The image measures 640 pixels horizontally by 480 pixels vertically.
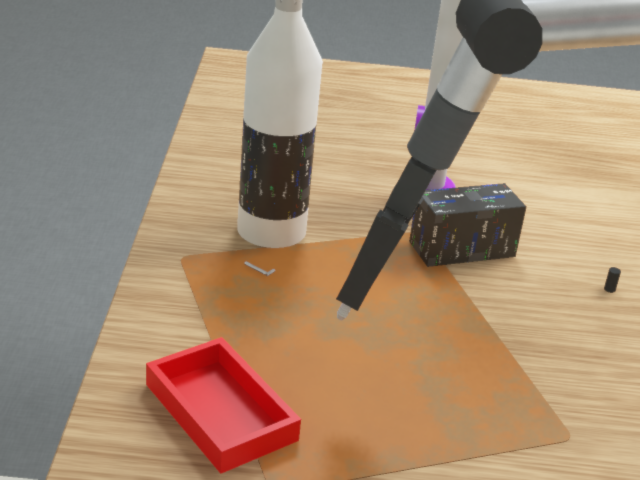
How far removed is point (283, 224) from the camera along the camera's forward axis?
1.321 metres

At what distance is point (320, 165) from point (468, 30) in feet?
2.175

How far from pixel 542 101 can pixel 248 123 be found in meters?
0.702

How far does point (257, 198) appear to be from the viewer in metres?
1.305

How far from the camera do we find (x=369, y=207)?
1445 mm

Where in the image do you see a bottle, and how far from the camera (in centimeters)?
[279,130], 125.1 centimeters

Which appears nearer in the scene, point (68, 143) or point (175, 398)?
point (175, 398)

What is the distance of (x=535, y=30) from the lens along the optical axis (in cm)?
87.2

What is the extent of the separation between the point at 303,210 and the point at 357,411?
325mm

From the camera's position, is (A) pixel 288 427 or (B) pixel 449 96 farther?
(A) pixel 288 427

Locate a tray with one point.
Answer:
(222, 404)

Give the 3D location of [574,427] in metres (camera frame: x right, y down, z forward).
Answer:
(0.260, 0.192, 1.102)

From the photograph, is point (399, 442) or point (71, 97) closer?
point (399, 442)

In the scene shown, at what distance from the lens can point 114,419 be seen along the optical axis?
1051 millimetres

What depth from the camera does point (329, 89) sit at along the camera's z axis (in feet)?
5.773

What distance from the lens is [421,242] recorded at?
1.339m

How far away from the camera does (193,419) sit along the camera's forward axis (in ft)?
3.346

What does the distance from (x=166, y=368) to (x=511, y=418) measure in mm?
356

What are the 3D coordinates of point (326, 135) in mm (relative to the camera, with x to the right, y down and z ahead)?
(10, -157, 1616)
